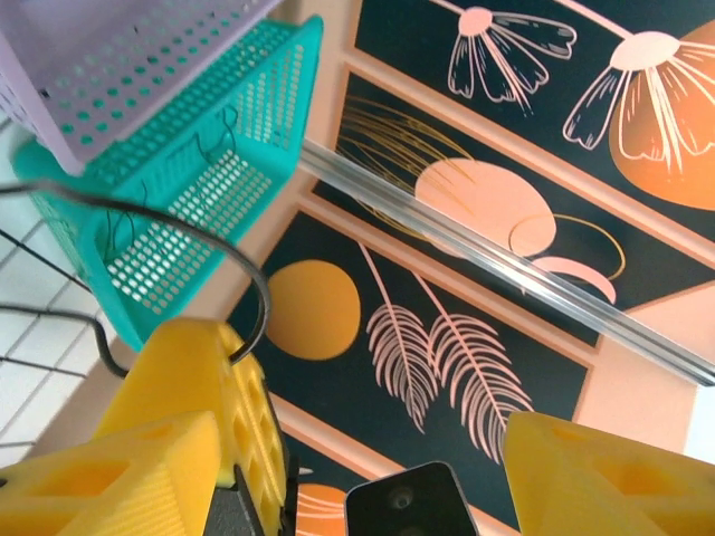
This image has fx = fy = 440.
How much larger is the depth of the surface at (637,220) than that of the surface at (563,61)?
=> Approximately 14 centimeters.
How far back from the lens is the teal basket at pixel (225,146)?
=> Roughly 63 centimeters.
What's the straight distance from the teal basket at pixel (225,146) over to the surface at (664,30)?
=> It comes to 52 centimeters.
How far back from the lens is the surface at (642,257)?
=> The surface at (642,257) sits about 66 centimeters away.
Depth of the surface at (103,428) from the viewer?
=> The surface at (103,428) sits about 10 centimeters away.
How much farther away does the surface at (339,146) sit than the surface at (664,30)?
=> Close to 40 centimeters.
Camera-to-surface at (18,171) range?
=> It's roughly 33 centimeters from the lens.
